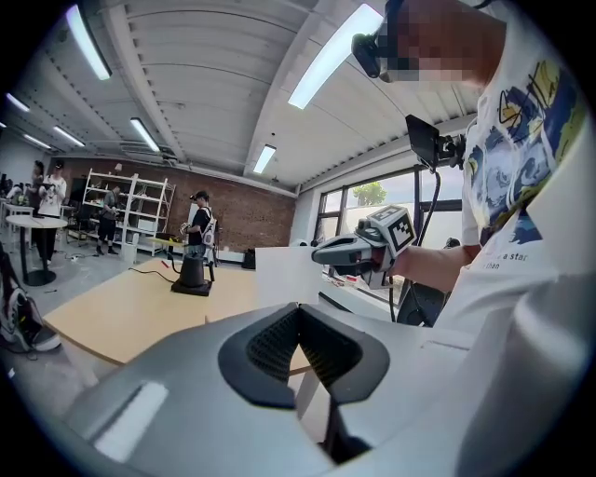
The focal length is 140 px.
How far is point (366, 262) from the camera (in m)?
0.242
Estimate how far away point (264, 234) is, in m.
4.440
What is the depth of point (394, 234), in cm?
20.3
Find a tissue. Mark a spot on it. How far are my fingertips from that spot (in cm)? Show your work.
Where the fingertips would meet: at (306, 301), depth ≈ 11.0 cm
Tissue: at (287, 275), depth ≈ 25.2 cm
Ahead = object depth − fingertip depth = 25.2 − 11.0 = 14.2 cm
Right of the fingertips ≈ -2.6 cm
Down from the fingertips ≈ 1.8 cm
Total distance = √(ahead² + right² + down²) = √(14.2² + (-2.6)² + 1.8²) = 14.5 cm
